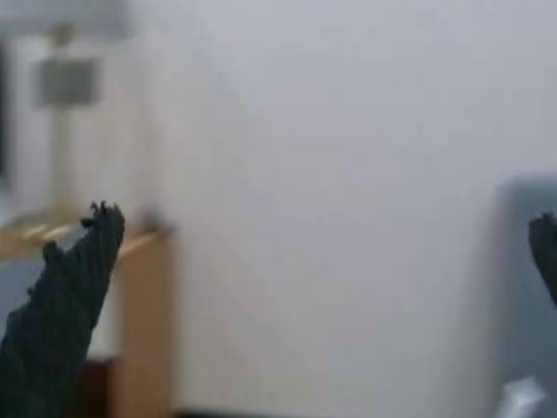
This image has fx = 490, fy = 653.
the spot at [98, 71] z distance from camera: 1.3 metres.
estimated 3D distance, the spot at [98, 71] to the spot at [522, 326]: 1.2 metres.
camera depth of the spot at [441, 153]: 1.2 metres.
the spot at [395, 374] distance from lens: 1.2 metres.
measured distance the spot at [395, 374] to the spot at [441, 153]: 0.4 metres.
distance the spot at [451, 221] to the spot at [337, 249]: 0.3 metres.
the spot at [522, 326] distance from lens: 1.0 metres.
